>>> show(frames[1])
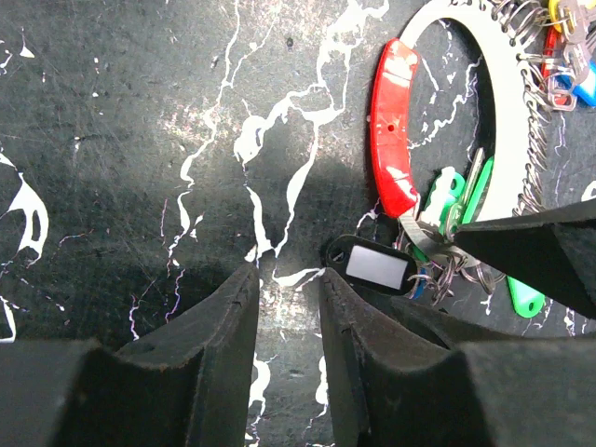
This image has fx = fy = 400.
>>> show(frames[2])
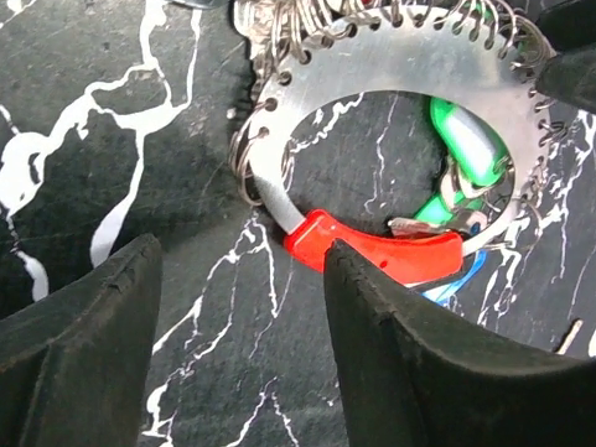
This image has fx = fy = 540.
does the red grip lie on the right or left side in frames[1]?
right

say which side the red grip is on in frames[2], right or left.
right

